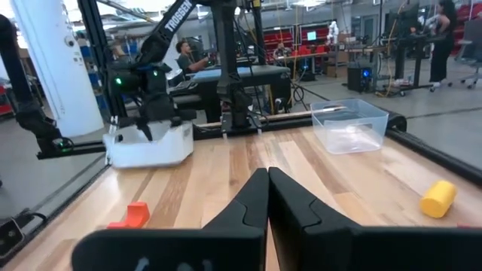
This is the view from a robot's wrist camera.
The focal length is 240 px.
A point further along the ray from the yellow cylinder block at x=437, y=199 past the orange block at x=138, y=217 lies on which side of the orange block at x=138, y=217, right or left? left
Scanning this image right to left, as in Arabic, would you reach the orange block at x=138, y=217 after or before the centre? after
